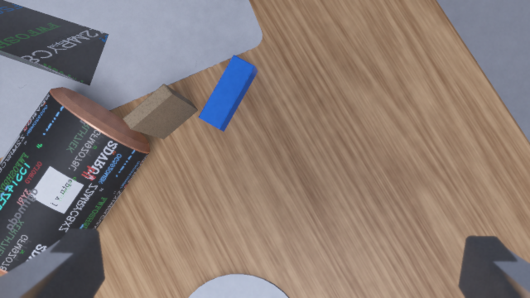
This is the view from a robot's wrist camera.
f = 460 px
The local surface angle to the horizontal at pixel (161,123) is 90°.
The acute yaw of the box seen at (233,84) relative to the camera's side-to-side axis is 60°.
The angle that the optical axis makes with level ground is 81°.
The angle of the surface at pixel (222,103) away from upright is 90°.
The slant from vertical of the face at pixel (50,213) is 55°.
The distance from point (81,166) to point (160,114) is 0.06 m.
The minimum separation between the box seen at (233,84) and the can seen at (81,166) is 0.04 m.
